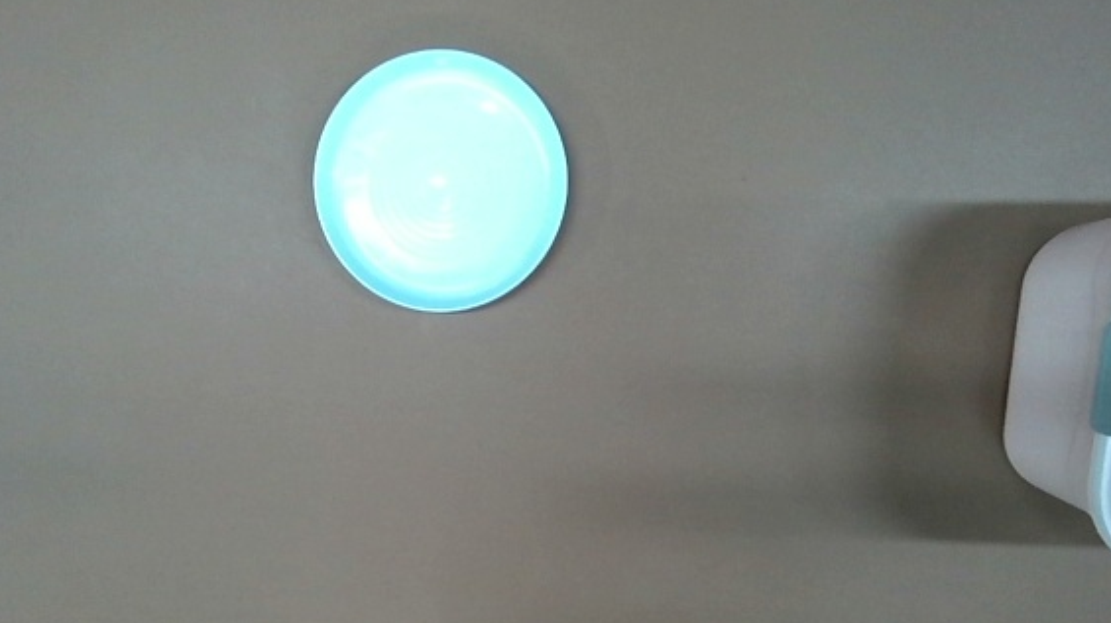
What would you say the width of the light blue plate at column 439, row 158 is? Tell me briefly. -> Width-wise, the light blue plate at column 439, row 158 comes in at 186 millimetres.
